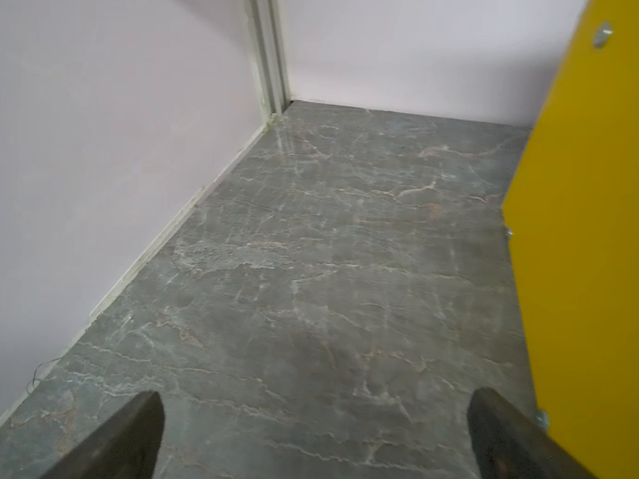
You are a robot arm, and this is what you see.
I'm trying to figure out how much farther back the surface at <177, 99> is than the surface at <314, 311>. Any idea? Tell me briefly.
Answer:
by 9.8 centimeters
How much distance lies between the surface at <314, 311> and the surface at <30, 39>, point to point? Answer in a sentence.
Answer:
My estimate is 26.6 centimeters.
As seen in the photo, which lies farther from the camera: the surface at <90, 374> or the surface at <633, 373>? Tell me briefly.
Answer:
the surface at <90, 374>
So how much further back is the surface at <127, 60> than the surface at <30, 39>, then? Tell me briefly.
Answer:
6.5 centimeters more distance.
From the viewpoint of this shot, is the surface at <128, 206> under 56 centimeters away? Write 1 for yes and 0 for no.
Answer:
1
